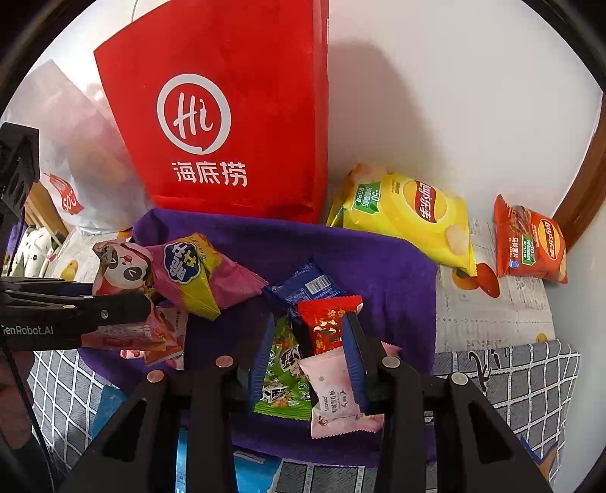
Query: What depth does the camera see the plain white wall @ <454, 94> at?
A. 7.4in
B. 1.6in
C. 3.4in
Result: A. 7.4in
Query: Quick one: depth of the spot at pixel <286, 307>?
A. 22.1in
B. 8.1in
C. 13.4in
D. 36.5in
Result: B. 8.1in
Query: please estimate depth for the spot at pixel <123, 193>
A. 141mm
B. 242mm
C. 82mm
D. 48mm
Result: B. 242mm
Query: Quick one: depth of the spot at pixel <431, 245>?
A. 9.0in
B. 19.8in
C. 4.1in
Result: A. 9.0in
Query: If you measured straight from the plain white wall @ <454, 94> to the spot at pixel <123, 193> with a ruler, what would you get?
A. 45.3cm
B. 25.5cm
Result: A. 45.3cm
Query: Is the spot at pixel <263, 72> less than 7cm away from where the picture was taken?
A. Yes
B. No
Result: B. No
